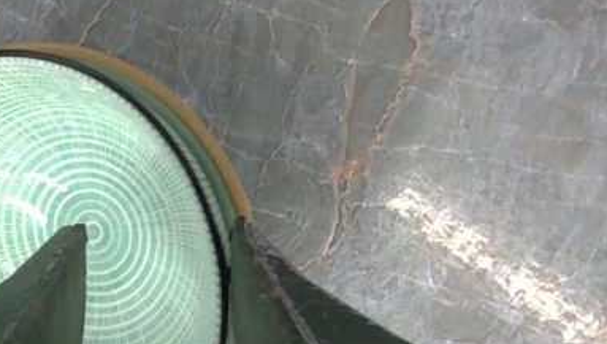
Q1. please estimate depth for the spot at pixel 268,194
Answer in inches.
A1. About 9.0 in

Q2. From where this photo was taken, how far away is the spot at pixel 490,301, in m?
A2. About 0.227 m

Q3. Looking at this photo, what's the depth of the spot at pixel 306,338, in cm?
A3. About 8.7 cm

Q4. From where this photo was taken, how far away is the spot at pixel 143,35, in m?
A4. About 0.228 m

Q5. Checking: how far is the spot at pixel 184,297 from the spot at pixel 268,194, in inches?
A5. About 2.6 in

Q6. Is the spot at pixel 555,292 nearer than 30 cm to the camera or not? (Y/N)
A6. Y

